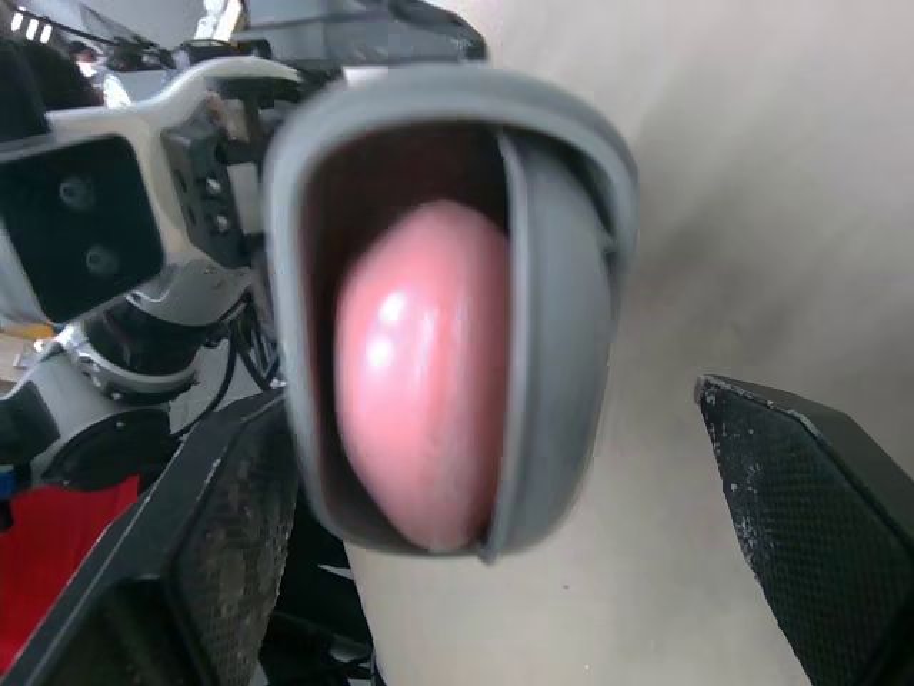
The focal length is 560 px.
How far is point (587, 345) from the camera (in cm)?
6.1
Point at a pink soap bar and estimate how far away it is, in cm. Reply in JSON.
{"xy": [423, 299], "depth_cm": 5.9}
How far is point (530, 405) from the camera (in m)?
0.059
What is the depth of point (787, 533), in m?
0.073
